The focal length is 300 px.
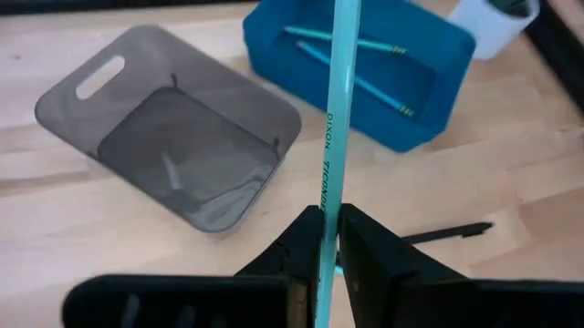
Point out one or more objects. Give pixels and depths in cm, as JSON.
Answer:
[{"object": "light blue pencil", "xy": [339, 108], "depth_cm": 9.2}]

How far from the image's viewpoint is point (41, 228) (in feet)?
0.91

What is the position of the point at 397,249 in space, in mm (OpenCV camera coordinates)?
(24, 19, 69)

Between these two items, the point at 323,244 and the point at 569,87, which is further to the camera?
the point at 569,87

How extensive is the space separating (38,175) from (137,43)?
6.61 inches

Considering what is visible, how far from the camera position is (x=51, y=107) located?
0.821 feet

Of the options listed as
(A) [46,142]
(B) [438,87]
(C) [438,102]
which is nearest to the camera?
(A) [46,142]

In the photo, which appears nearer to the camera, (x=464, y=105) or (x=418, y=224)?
(x=418, y=224)

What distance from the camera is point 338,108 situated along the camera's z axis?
92mm

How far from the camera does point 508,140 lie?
1.359ft

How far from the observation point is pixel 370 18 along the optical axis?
1.424ft

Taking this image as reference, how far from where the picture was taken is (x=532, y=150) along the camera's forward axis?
0.41 m

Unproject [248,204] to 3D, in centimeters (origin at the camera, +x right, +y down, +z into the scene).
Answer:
(-4.7, 3.8, 30.0)

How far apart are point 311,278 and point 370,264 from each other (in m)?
0.01

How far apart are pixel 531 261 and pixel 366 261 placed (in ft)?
1.28

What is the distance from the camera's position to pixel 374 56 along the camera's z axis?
43.2cm

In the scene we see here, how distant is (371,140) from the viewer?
0.38 m

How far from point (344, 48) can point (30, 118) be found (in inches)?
15.03
